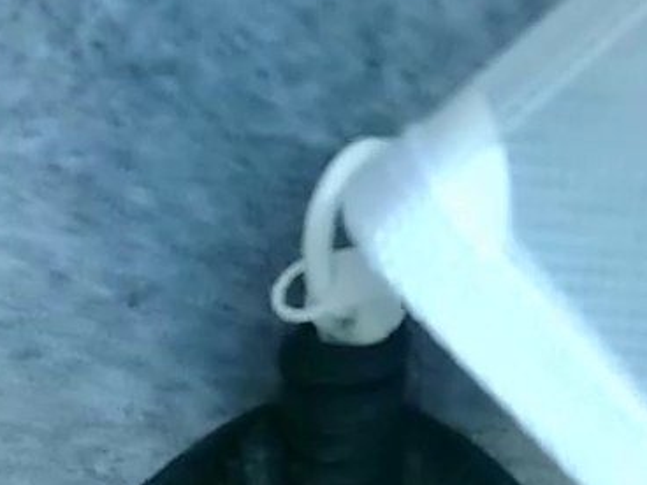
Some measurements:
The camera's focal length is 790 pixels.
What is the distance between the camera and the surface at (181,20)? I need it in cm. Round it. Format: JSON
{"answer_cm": 10}
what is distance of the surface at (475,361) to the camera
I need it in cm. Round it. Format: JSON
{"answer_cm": 11}
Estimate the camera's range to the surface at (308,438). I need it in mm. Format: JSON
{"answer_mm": 106}
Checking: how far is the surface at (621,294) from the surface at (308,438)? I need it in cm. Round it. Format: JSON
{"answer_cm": 5}
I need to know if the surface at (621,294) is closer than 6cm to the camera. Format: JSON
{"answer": false}
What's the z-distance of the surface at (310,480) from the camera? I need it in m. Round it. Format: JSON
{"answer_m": 0.11}
